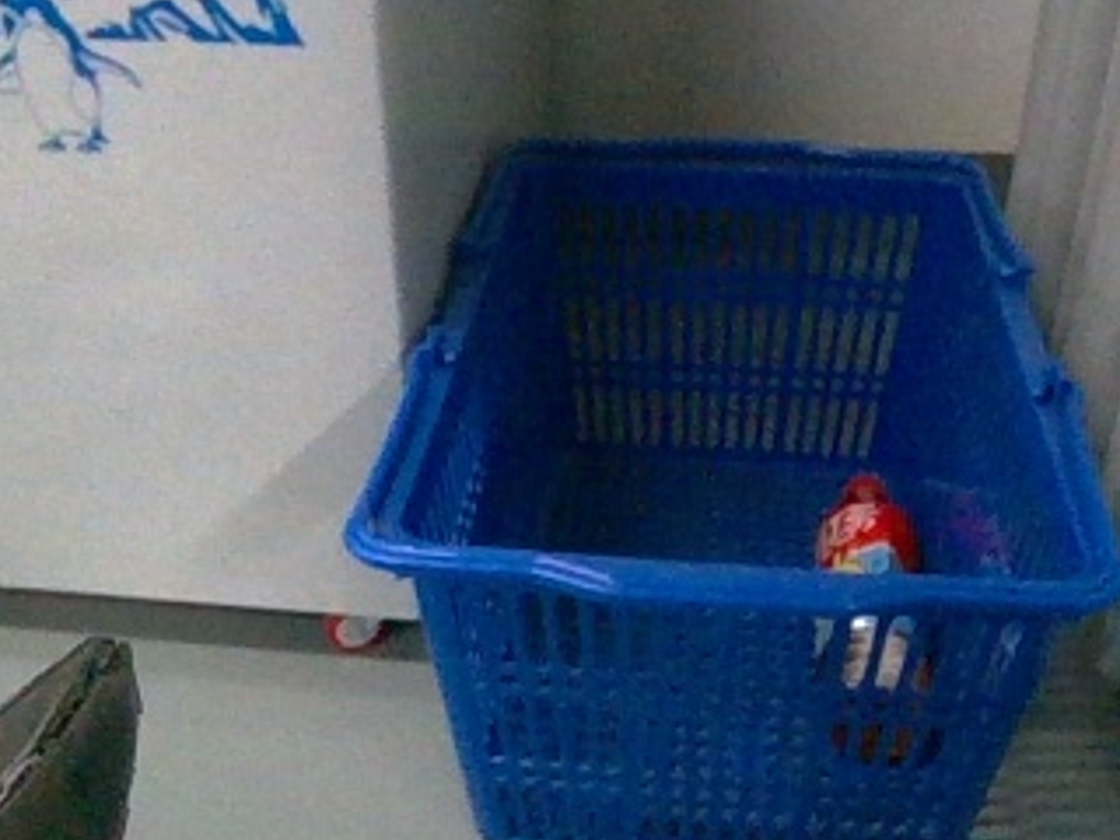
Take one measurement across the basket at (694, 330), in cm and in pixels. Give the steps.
Physical size ≈ 33.9 cm
Edge pixels: (368, 484), (1115, 535)
Size in the image = √((1115 - 368)² + (535 - 484)²) = 749 px
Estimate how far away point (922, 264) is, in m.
0.920
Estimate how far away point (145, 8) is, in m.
0.659
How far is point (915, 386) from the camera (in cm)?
91.2
